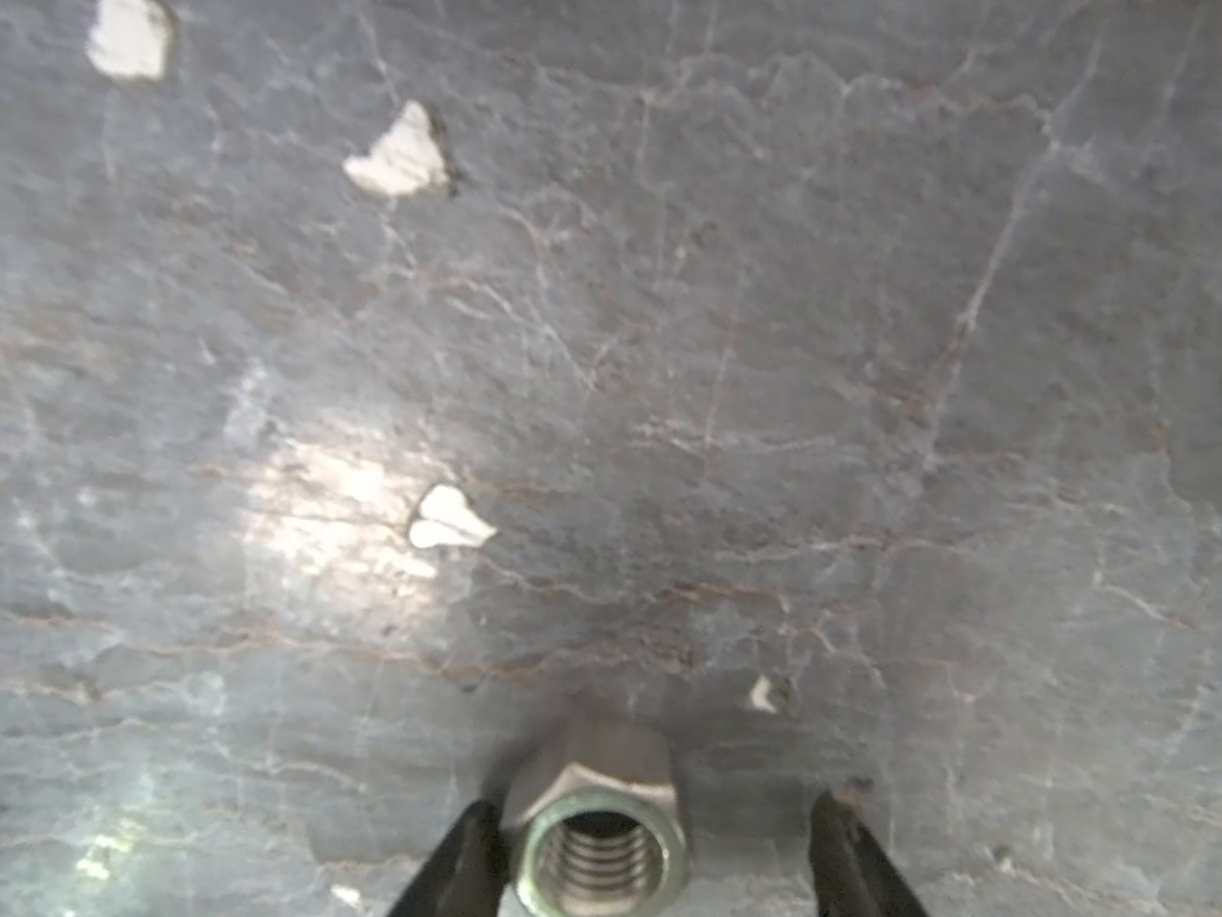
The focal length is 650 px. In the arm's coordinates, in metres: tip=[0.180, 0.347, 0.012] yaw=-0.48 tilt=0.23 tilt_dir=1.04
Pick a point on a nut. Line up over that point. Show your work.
Nut: pixel (594, 821)
Spot straight below the gripper: (644, 837)
Gap right in the picture ≈ -0.007 m
Gap up in the picture ≈ 0.001 m
Picture right, in the arm's axes = (cos(yaw), sin(yaw)) = (cos(-0.48), sin(-0.48)) = (0.887, -0.462)
Picture up, in the arm's axes = (-sin(yaw), cos(yaw)) = (0.462, 0.887)
Move = gap right * picture right + gap up * picture up = -0.007 * (0.887, -0.462) + 0.001 * (0.462, 0.887) = (-0.006, 0.004) m
New position = tip + move = (0.180, 0.347) + (-0.006, 0.004) = (0.174, 0.351) m
Distance to move = sqrt((-0.006)^2 + 0.004^2) = 0.007 m
Already lined up (within 0.02 m)? 0.007 < 0.02, so yes
